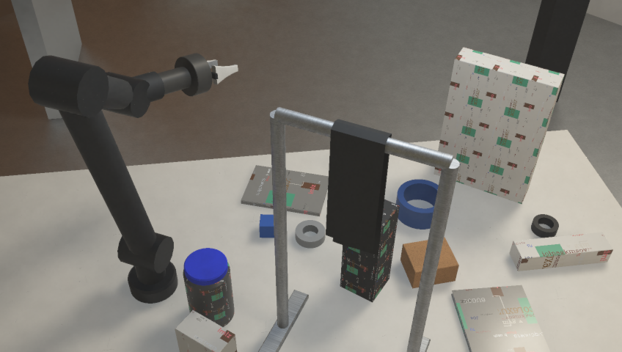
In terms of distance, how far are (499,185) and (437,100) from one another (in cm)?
139.6

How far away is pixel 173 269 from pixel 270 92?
1.652 metres

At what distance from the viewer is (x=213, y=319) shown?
1159mm

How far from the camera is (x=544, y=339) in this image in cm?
116.6

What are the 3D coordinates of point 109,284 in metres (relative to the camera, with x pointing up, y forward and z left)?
(-0.206, 1.261, 0.383)

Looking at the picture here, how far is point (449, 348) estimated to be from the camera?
116.4 cm

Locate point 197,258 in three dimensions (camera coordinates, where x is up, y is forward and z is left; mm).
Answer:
(-140, 1127, 193)

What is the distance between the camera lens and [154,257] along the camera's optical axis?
1149mm

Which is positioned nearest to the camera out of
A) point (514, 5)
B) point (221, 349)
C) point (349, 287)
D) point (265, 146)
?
point (221, 349)

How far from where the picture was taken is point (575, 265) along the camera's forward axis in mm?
1308

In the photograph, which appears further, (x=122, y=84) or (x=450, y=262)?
(x=450, y=262)

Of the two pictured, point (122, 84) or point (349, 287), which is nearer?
point (122, 84)

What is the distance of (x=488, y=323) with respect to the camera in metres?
1.192

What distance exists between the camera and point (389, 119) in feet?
8.782

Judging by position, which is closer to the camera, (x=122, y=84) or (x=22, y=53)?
(x=122, y=84)

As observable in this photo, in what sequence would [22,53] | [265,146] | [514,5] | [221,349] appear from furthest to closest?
[514,5] → [22,53] → [265,146] → [221,349]

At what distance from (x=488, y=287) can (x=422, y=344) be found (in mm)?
190

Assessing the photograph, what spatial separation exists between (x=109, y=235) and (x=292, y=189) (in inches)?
15.48

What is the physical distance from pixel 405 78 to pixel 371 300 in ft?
5.978

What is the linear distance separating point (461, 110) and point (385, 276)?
38.6 centimetres

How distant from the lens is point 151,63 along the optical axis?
2966 millimetres

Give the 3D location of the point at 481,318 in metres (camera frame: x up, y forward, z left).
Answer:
(-0.258, 1.199, -0.308)

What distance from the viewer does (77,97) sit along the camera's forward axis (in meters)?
0.832
